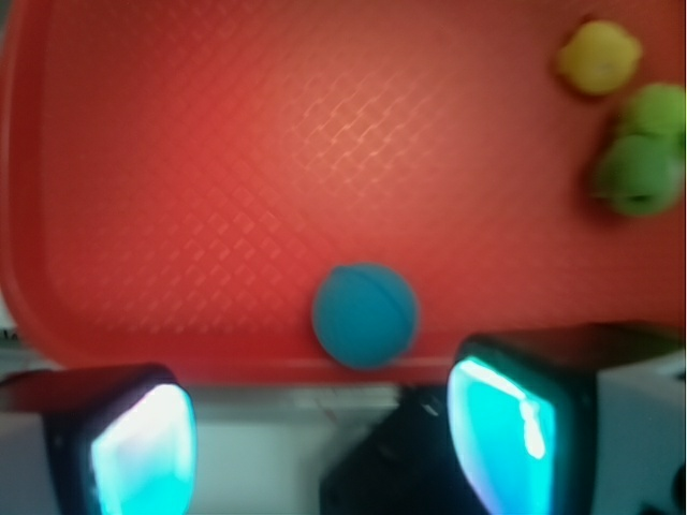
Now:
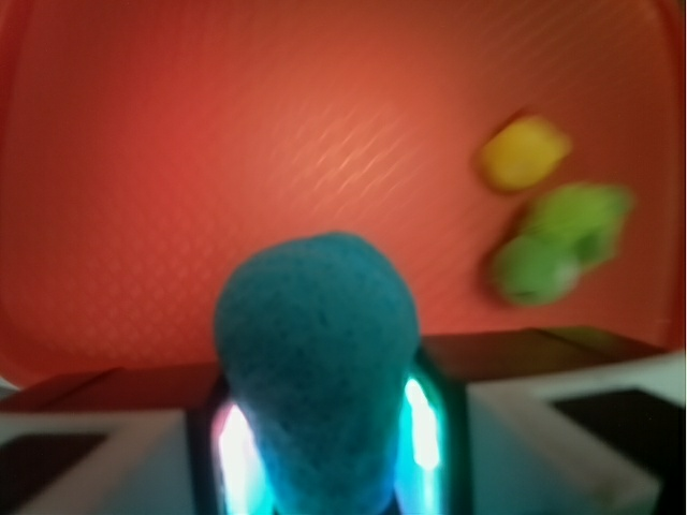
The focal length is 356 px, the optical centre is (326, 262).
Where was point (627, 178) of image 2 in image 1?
out of view
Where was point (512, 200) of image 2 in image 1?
[599, 107]
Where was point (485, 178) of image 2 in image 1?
[567, 87]
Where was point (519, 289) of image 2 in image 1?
[633, 194]
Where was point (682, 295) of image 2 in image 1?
out of view
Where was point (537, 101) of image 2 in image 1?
[601, 5]
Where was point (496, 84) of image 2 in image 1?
out of view
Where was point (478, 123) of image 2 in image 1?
[548, 30]
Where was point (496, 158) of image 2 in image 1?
[577, 61]
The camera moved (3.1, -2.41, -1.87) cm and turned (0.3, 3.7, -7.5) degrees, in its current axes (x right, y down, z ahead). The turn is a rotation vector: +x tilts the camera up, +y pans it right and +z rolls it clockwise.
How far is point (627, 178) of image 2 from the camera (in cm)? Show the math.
Same point in image 1: out of view, so can't triangulate
Depth ≈ 19.7 cm
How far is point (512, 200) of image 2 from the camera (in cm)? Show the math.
Same point in image 1: (599, 107)
Lens distortion: too large to triangulate
Depth ≈ 19.1 cm
